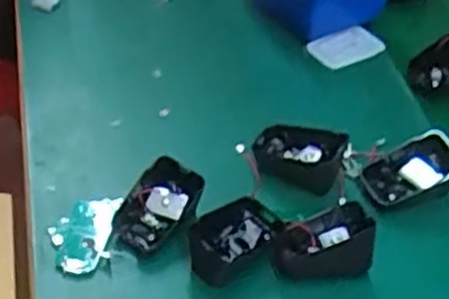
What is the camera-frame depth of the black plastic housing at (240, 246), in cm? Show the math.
Opposite edges: (193, 273), (264, 206)
True size across the view ≈ 7.2 cm
Size in pixels = √((264 − 193)² + (273 − 206)²) = 98 px
Focal length ≈ 770 px
Depth = focal length × true size / size in pixels = 770 × 7.2 / 98 = 56.6 cm
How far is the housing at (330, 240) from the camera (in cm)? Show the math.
Opposite edges: (272, 242), (375, 242)
True size across the view ≈ 7.4 cm
Size in pixels = 375 − 272 = 103 px
Depth = focal length × true size / size in pixels = 770 × 7.4 / 103 = 55.3 cm
